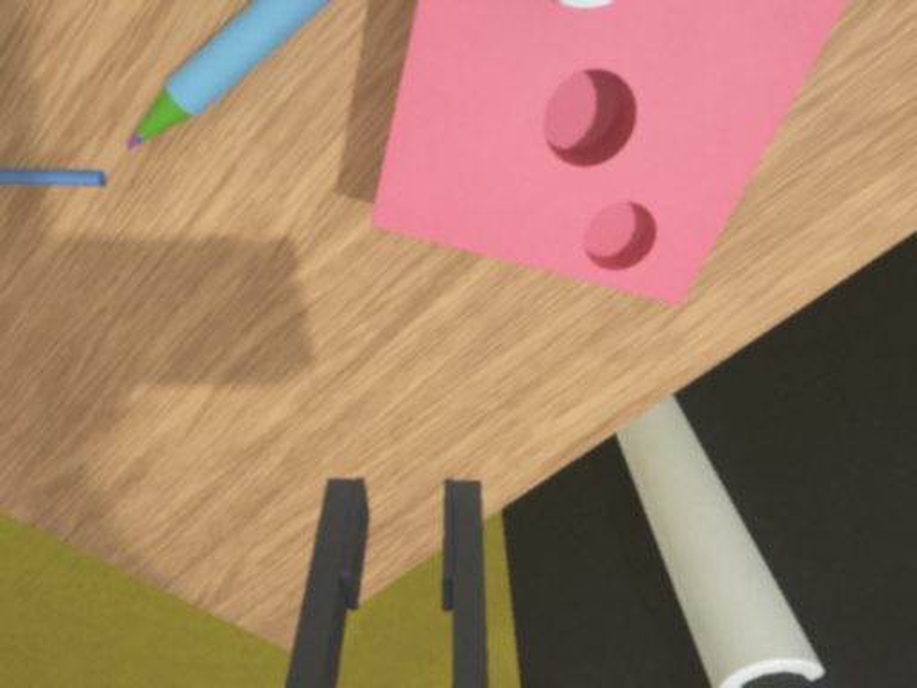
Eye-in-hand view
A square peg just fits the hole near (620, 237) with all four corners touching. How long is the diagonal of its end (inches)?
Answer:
1.2 in
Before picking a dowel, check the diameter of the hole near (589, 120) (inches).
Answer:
1.3 in
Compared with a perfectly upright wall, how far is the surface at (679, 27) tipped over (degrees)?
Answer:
90°
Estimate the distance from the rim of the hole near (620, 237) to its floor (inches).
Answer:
0.6 in
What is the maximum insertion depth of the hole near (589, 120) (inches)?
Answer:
1.1 in
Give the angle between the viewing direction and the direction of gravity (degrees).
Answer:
32°
